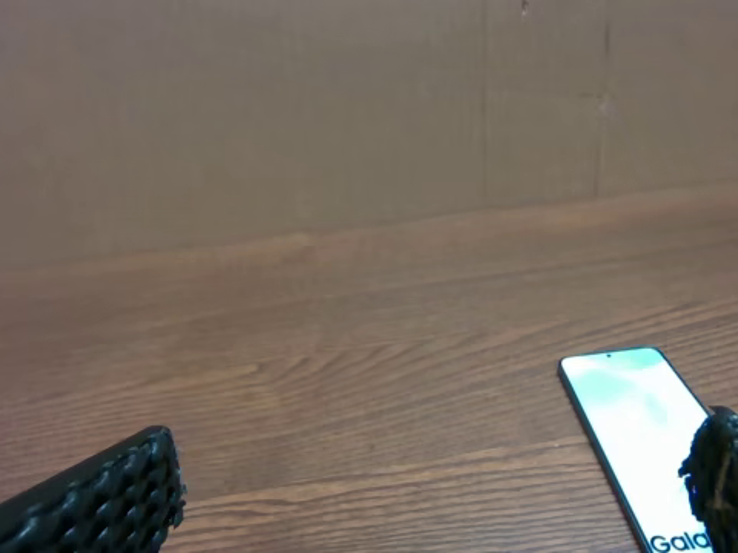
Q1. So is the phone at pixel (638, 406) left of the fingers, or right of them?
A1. right

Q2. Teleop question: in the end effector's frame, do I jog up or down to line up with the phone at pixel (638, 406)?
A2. down

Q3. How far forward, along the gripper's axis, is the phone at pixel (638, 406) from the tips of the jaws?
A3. about 7.0 inches

